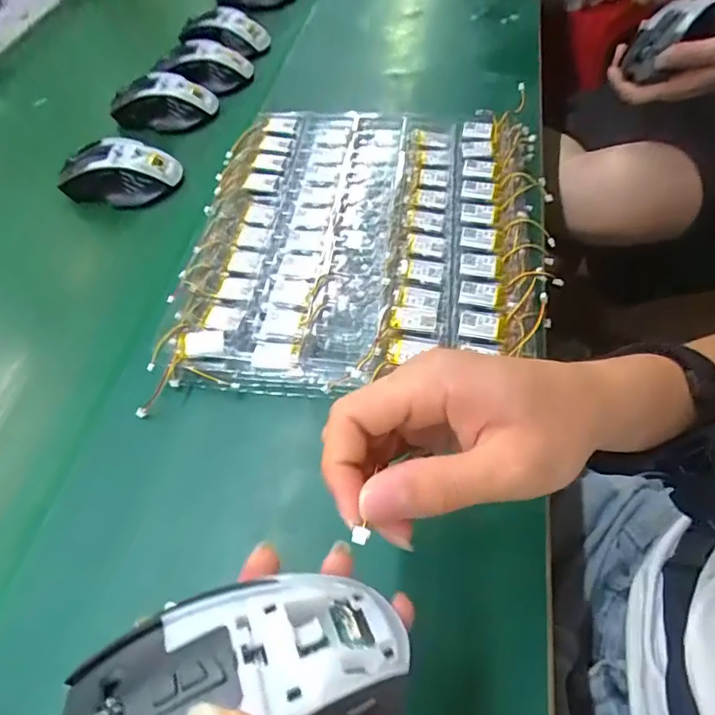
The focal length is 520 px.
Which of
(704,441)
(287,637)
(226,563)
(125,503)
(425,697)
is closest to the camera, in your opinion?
(287,637)

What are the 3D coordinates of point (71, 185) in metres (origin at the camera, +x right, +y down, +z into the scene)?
(-0.273, -0.164, 0.497)

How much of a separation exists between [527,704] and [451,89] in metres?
0.636

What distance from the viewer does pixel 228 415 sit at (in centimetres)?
36.5

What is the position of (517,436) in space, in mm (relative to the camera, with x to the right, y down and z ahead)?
(60, 29, 194)

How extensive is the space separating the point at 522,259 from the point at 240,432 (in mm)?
244

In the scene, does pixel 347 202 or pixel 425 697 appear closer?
pixel 425 697

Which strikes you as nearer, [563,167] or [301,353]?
[301,353]

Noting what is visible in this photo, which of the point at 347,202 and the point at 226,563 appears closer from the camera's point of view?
the point at 226,563

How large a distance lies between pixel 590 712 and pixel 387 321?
0.300 meters

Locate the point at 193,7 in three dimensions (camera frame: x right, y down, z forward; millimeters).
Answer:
(-418, -893, 1329)

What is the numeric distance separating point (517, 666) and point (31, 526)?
313 millimetres

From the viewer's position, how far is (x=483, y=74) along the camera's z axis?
59.0cm

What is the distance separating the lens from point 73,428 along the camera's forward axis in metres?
0.363

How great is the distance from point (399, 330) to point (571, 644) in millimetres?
255

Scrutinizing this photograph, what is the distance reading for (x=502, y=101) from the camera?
0.654 m

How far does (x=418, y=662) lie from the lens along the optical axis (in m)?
0.288

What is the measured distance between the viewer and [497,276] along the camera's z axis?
0.385m

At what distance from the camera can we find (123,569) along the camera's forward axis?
32.9cm

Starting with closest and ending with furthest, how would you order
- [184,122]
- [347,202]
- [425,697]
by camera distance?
[425,697]
[347,202]
[184,122]

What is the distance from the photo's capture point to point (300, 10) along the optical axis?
0.783 m

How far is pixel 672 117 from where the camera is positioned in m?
0.593

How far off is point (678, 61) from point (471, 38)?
1.080 ft
